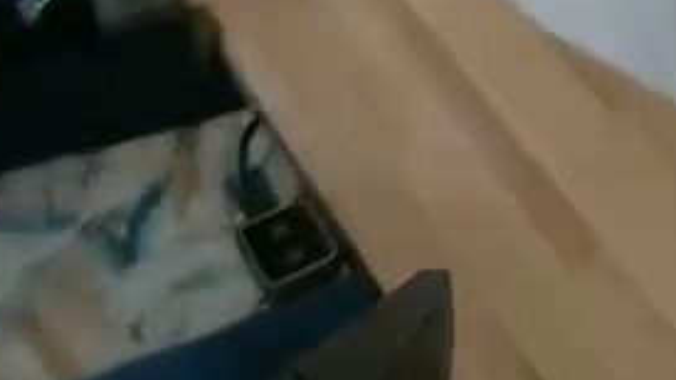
Relative to the camera, pixel (90,334) sits at a depth of 2380 mm.
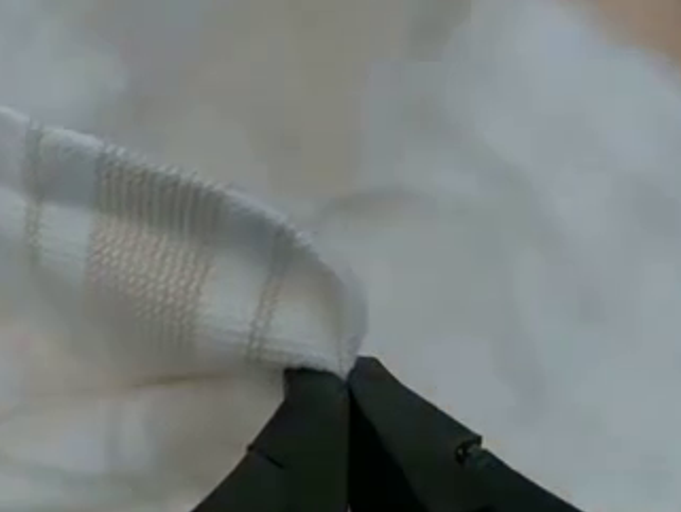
Relative to the camera, pixel (467,96) sits at a depth of 423 mm.
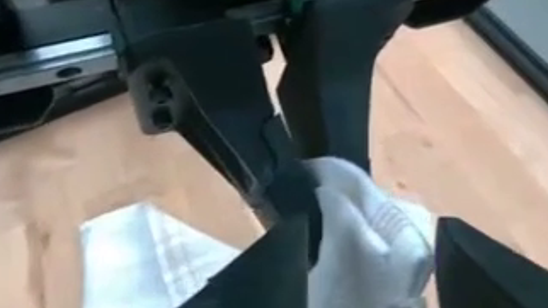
Relative to the camera, pixel (106,257) sits at a depth of 504 mm.
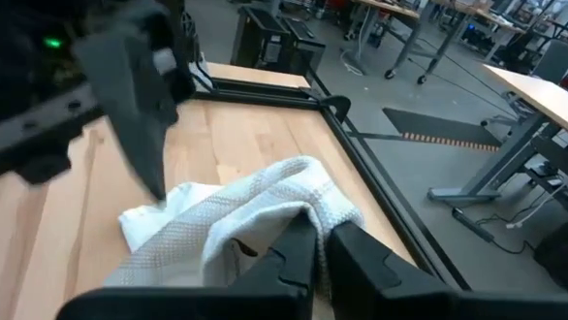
Relative to the camera, pixel (71,209) sits at a depth of 416 mm.
